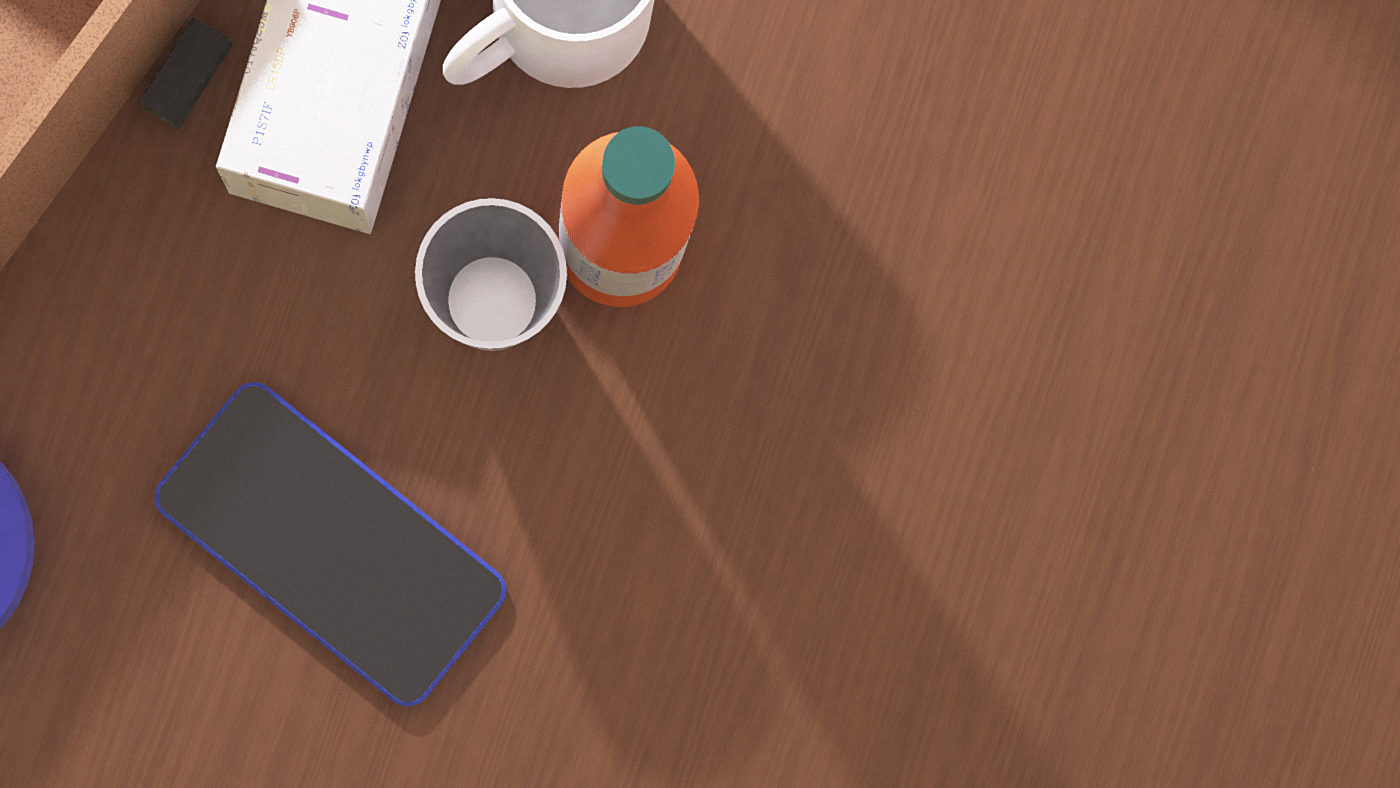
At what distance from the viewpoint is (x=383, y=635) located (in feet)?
5.202

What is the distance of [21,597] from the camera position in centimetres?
158.5

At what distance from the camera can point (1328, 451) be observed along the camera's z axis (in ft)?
5.341

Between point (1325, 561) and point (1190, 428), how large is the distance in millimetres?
91

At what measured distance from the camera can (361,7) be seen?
1548 millimetres

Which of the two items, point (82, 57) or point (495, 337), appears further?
point (495, 337)

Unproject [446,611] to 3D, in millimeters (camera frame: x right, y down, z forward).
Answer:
(-119, 102, 1588)

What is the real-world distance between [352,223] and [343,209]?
0.123 feet

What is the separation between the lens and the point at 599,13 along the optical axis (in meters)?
1.626

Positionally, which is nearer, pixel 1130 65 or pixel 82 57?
pixel 82 57

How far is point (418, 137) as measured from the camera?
161.9 cm

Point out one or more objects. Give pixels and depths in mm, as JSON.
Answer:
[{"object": "phone", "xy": [330, 544], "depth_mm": 1588}, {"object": "cup", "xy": [491, 273], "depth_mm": 1610}]

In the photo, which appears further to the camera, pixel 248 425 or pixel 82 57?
pixel 248 425

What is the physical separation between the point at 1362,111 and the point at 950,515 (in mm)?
284

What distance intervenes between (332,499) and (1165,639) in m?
0.401

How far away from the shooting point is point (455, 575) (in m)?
1.590

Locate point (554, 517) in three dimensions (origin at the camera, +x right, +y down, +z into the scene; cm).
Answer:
(-6.9, 5.9, 160.4)

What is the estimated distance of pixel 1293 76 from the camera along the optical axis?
1.646 meters
